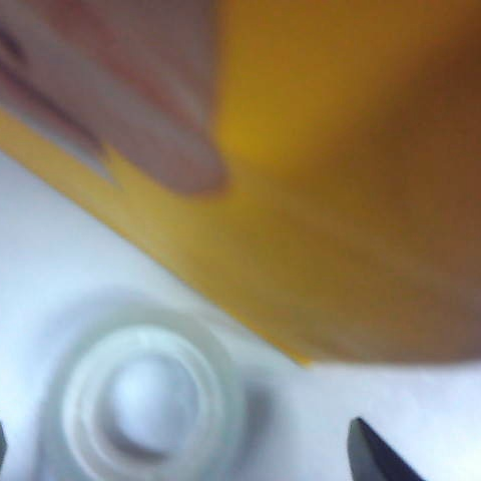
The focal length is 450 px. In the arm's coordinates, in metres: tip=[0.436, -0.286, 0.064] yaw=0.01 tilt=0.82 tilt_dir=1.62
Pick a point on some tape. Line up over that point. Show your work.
Tape: at (151, 401)
Spot straight below the gripper: (185, 416)
Gap right in the image ~ -0.009 m
Gap up in the image ~ 0.003 m
Image right, in the arm's axes = (cos(yaw), sin(yaw)) = (cos(0.01), sin(0.01)) = (1.000, 0.010)
Image up, in the arm's axes = (-sin(yaw), cos(yaw)) = (-0.010, 1.000)
Move = gap right * image right + gap up * image up = -0.009 * (1.000, 0.010) + 0.003 * (-0.010, 1.000) = (-0.009, 0.003) m
New position = tip + move = (0.436, -0.286) + (-0.009, 0.003) = (0.427, -0.283) m
Distance to move = sqrt((-0.009)**2 + 0.003**2) = 0.009 m
Lined up before moving (within 0.02 m)? 0.009 < 0.02, so yes
